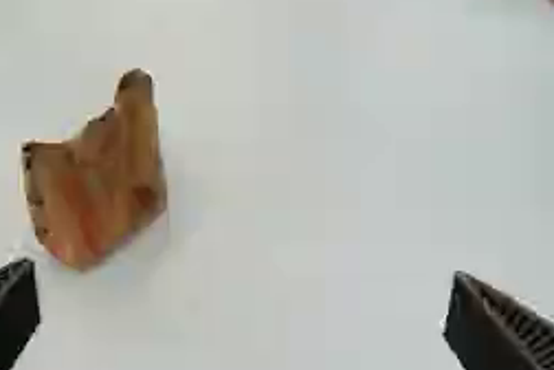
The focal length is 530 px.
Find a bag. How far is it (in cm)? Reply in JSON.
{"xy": [95, 188], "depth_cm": 110.5}
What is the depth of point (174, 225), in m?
1.275
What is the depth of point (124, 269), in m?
1.176
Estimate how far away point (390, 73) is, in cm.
183.0
